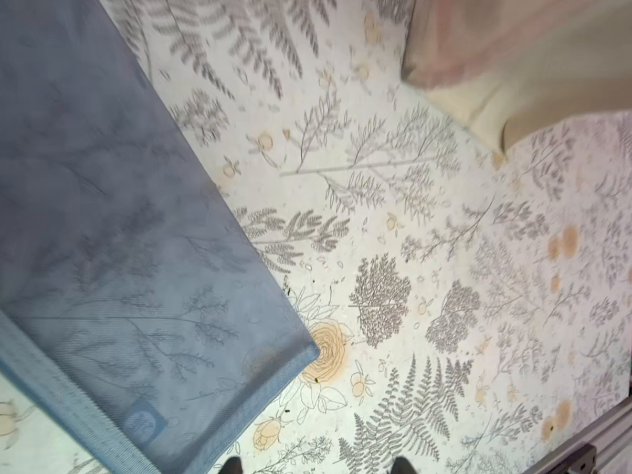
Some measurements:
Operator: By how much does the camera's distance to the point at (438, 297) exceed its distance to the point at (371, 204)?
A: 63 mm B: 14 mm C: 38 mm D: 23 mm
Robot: C: 38 mm
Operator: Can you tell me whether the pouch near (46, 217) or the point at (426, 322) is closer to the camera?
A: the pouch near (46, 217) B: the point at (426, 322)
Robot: A: the pouch near (46, 217)
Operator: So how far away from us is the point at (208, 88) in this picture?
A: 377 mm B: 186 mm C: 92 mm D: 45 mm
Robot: B: 186 mm
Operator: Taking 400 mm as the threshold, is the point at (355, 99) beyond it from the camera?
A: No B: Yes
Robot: A: No
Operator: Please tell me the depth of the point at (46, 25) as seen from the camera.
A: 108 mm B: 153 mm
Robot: B: 153 mm
